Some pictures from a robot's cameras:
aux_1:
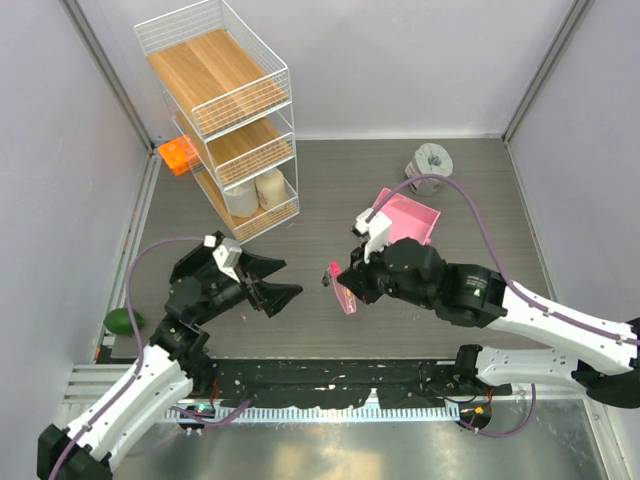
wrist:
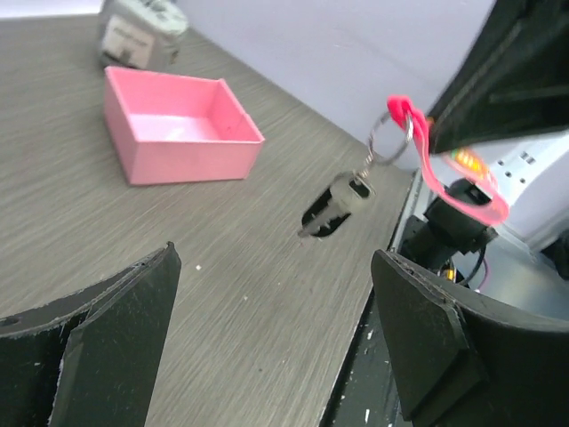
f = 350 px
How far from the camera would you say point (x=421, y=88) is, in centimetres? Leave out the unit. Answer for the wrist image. 68.7
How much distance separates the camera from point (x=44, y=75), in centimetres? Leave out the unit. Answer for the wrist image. 49.1
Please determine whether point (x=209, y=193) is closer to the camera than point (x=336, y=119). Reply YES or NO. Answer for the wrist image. YES
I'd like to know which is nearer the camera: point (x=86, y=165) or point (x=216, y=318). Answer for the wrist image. point (x=216, y=318)
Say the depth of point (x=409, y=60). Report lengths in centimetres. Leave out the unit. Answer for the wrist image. 67.4
